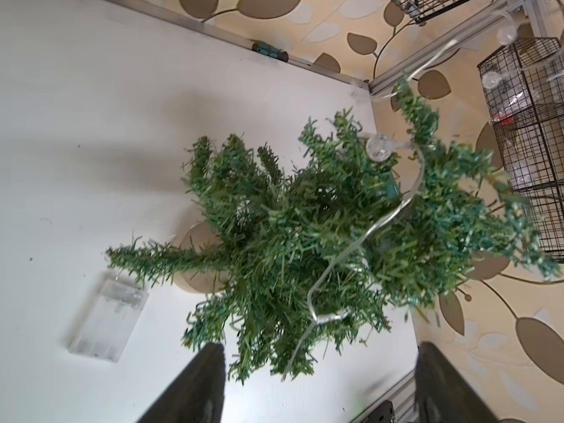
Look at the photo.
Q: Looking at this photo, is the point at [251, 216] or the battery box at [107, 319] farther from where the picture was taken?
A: The battery box at [107, 319], I'd say.
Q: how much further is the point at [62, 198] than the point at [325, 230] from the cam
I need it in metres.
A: 0.212m behind.
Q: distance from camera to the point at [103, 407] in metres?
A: It's roughly 0.387m from the lens.
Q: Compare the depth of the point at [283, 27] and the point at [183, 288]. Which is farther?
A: The point at [283, 27].
